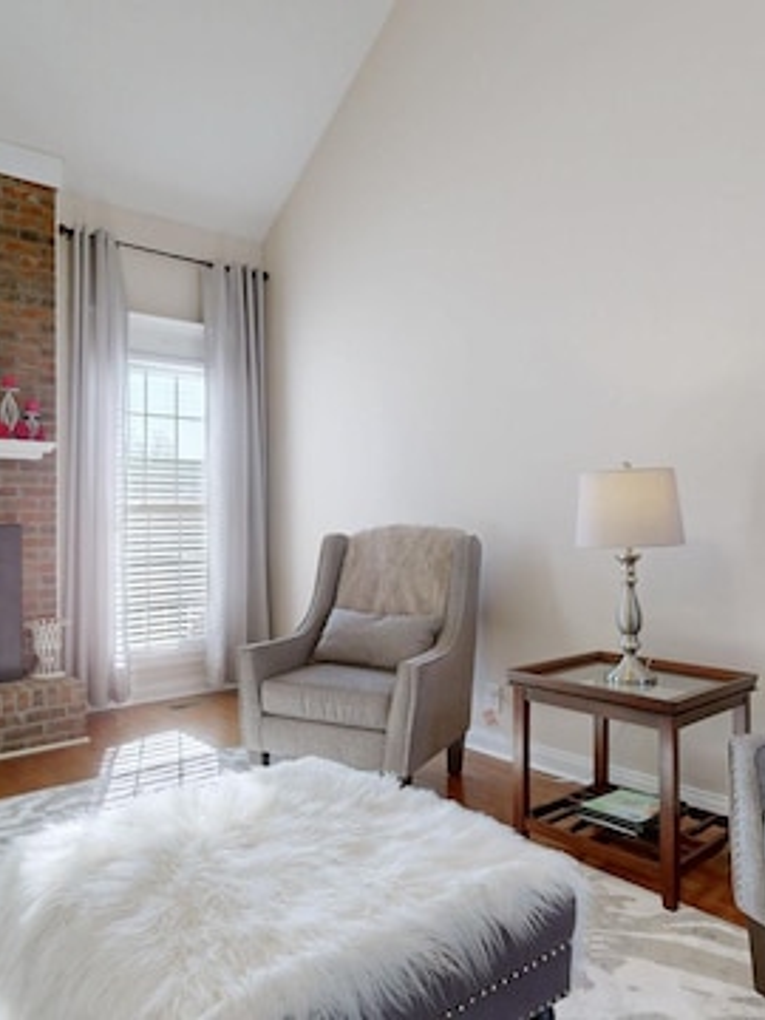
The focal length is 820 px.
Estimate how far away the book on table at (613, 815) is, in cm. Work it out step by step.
Opposite edges: (580, 801), (656, 820)
Physical span ≈ 25.6 cm
Span in pixels = √((656 - 580)² + (820 - 801)²) = 78 px
Distance = focal length × physical span / span in pixels = 820 × 25.6 / 78 = 269.1 cm
